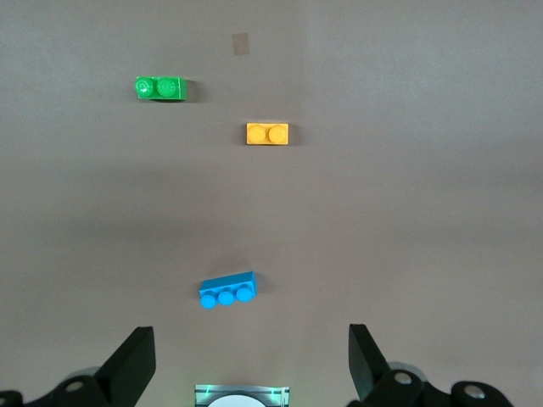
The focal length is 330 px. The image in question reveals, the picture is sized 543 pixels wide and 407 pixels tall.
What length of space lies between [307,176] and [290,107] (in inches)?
4.59

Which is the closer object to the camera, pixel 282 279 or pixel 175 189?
pixel 175 189

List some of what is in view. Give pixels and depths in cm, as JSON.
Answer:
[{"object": "blue three-stud brick", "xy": [226, 291], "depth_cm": 56.6}]

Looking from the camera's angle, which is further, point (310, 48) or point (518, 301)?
point (518, 301)

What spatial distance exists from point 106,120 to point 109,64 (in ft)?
0.284

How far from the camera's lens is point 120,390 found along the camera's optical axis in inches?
4.60

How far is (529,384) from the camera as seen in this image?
675 mm

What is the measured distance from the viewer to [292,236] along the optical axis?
1.918 feet

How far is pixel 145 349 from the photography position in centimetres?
14.0

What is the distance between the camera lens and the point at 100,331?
637 mm

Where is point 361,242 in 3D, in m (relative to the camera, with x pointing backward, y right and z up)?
(-0.588, 0.157, -0.062)

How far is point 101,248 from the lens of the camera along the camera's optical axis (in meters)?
0.588

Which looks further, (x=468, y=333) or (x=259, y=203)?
(x=468, y=333)

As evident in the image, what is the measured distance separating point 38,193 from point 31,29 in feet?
0.843

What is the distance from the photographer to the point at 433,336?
0.643 metres

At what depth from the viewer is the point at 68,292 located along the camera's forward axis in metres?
0.612

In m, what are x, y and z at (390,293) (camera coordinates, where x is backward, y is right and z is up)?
(-0.617, 0.219, -0.163)

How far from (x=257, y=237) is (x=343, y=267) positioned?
166 millimetres
